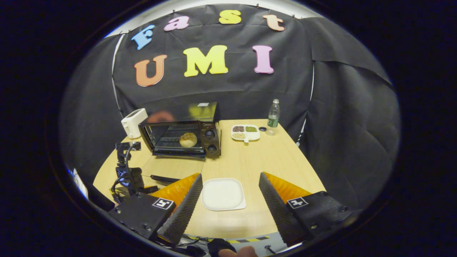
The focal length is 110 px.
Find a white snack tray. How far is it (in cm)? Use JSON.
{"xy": [251, 136], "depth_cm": 58.8}
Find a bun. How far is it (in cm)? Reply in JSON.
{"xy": [187, 139], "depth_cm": 47.3}
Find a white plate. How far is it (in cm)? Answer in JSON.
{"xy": [222, 195], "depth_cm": 31.8}
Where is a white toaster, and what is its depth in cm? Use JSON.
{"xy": [134, 119], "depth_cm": 55.6}
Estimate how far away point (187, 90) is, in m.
0.855
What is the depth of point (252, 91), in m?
0.884
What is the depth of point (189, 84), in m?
0.835
